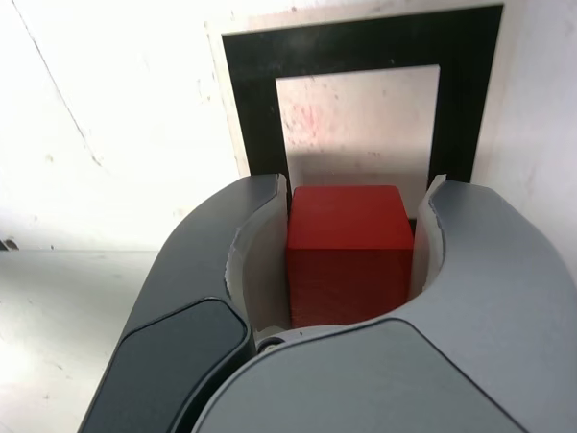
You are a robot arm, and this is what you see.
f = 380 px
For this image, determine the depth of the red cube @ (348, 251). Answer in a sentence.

The z-distance from the camera to the red cube @ (348, 251) is 0.12 m.

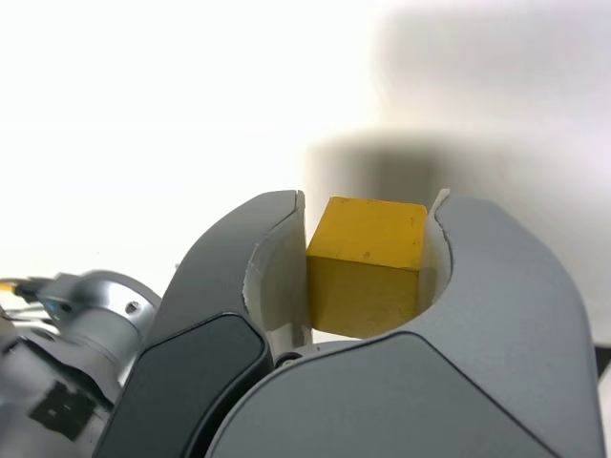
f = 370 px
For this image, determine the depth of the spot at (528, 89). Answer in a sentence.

The z-distance from the camera to the spot at (528, 89) is 0.18 m.

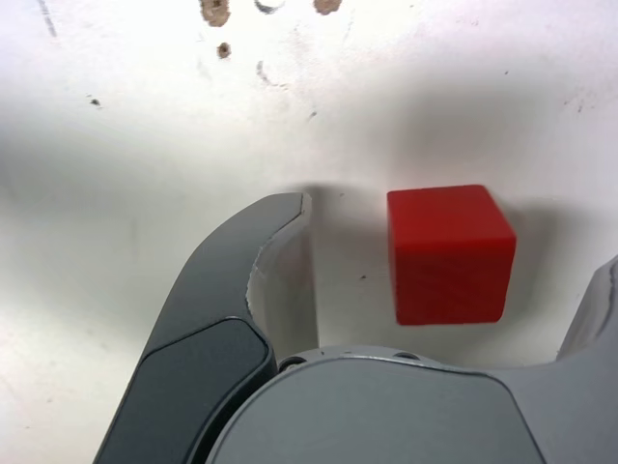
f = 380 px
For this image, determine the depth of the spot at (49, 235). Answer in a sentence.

The z-distance from the camera to the spot at (49, 235) is 0.19 m.

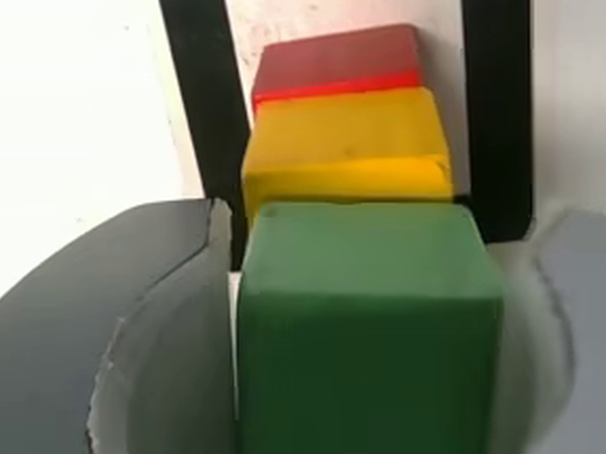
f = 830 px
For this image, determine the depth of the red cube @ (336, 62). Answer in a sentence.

The z-distance from the camera to the red cube @ (336, 62) is 0.21 m.

